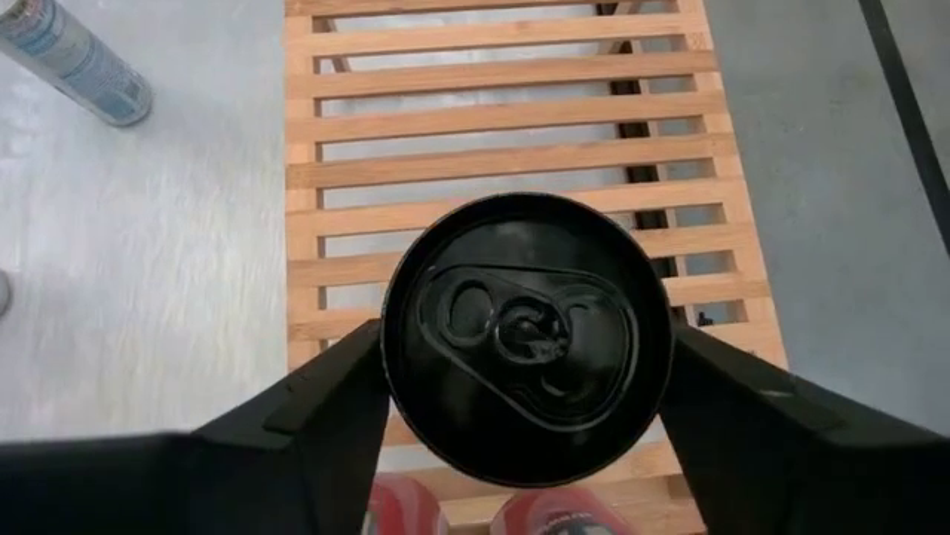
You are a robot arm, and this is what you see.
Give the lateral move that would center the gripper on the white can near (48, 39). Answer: left: 31.3 centimetres
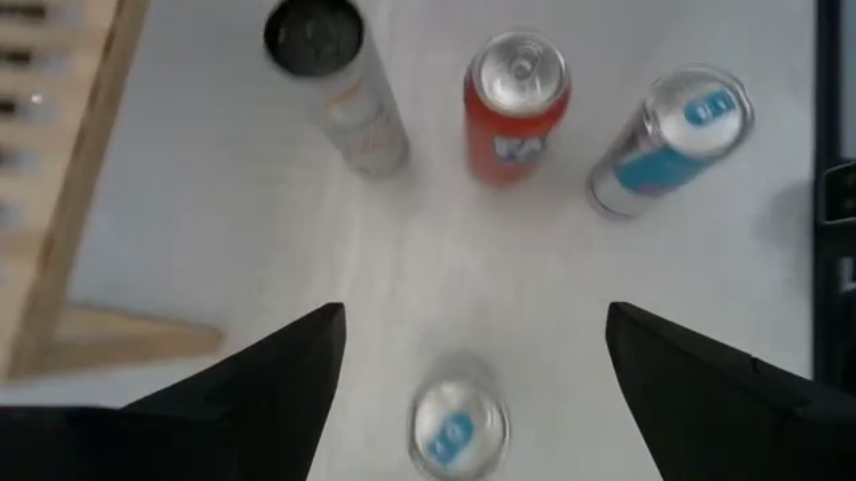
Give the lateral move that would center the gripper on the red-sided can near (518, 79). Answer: right: 3.7 centimetres
